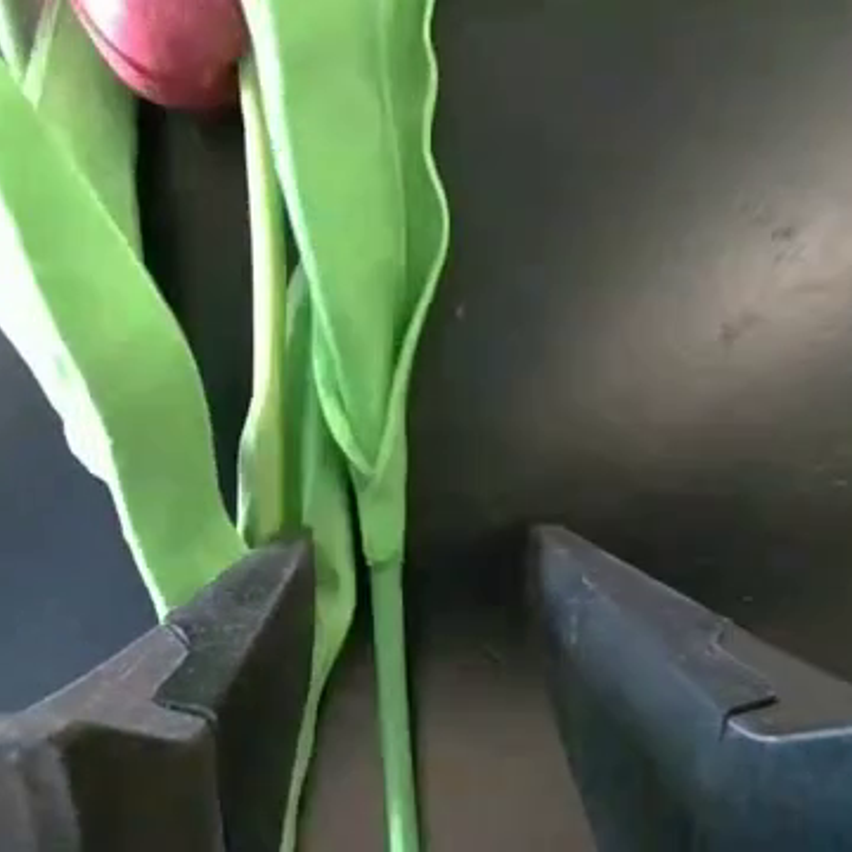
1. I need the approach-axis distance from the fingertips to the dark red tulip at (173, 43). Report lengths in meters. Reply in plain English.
The forward distance from the fingertips along the gripper's axis to the dark red tulip at (173, 43) is 0.013 m.
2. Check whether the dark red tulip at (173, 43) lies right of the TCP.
no
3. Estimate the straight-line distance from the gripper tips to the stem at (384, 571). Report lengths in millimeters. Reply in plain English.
The stem at (384, 571) is located 7 mm from the end effector's fingertips.
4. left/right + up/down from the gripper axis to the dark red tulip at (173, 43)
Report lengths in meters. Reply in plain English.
To center the dark red tulip at (173, 43) on the tool axis, the gripper moves 0.034 m to the left and 0.069 m up.
